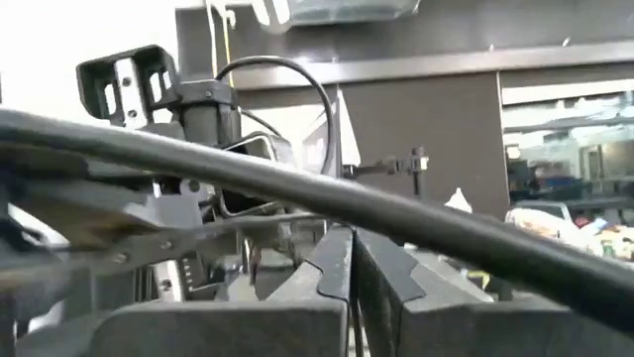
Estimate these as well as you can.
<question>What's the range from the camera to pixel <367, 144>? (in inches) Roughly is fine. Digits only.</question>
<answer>122</answer>
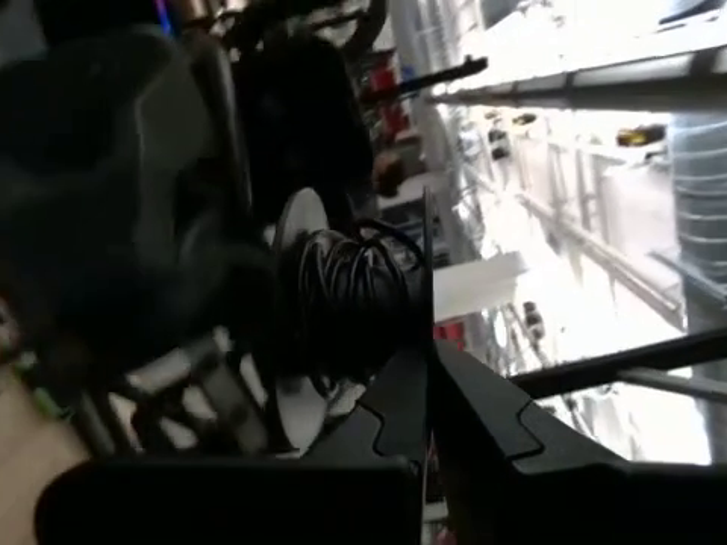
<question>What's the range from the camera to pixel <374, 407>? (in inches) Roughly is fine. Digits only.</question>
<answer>3</answer>
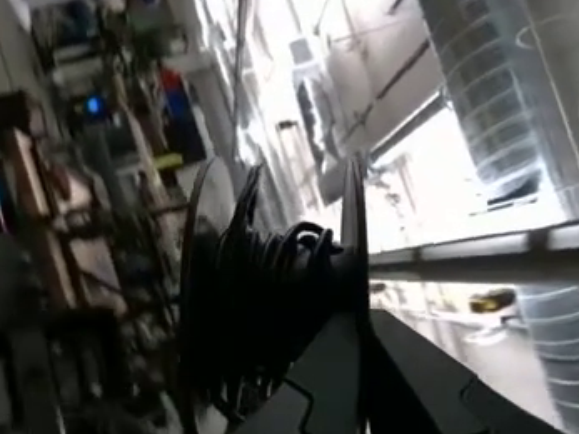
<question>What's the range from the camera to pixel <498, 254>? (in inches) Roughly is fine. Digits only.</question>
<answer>84</answer>
